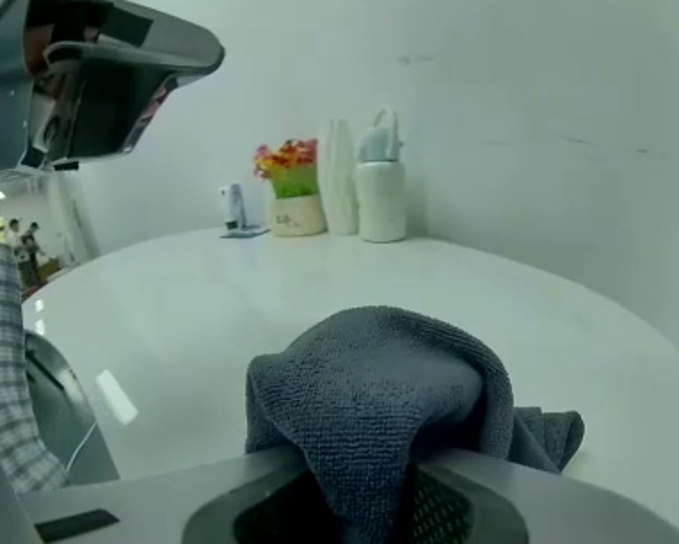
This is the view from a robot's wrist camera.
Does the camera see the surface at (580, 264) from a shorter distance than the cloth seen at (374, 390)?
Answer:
Nope.
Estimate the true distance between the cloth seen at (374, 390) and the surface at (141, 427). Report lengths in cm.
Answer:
17 centimeters.
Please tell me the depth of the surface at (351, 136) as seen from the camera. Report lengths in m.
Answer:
0.47 meters.
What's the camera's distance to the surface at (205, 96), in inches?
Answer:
28 inches.
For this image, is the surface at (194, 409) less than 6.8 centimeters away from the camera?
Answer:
Nope.
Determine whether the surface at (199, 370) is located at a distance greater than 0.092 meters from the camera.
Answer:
Yep.
